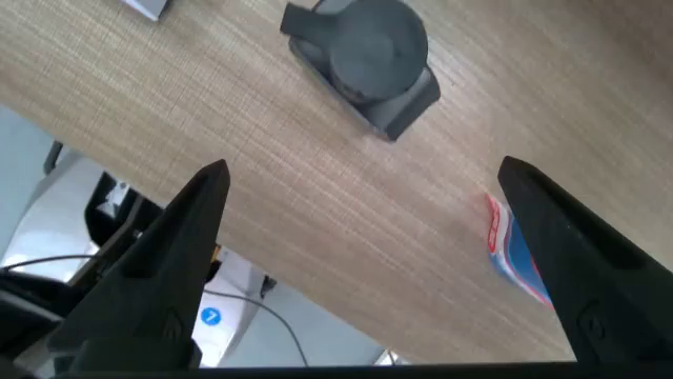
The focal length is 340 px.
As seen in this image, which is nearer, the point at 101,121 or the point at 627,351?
the point at 627,351

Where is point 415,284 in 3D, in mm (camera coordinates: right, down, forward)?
(63, 76, 270)

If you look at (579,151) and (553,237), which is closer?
(553,237)

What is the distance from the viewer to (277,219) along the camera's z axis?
0.257 meters

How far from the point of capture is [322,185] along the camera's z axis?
25.3cm

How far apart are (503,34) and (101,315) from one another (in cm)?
26.4

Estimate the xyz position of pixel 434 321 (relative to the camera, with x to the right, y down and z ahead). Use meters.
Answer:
(0.080, 0.107, 0.276)

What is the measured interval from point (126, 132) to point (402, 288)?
233mm

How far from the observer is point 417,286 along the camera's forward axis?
270 millimetres

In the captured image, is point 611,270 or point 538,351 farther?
point 538,351

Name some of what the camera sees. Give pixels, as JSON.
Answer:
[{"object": "dark bottle", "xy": [363, 58]}]

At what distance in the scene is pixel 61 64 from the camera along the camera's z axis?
23.2cm

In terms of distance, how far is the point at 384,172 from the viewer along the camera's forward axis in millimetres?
251

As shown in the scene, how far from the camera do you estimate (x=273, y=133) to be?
0.802 ft

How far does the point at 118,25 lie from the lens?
22.8 centimetres

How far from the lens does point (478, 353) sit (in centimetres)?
28.4

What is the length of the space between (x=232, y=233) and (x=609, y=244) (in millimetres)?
229

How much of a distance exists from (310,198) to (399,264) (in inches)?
3.36
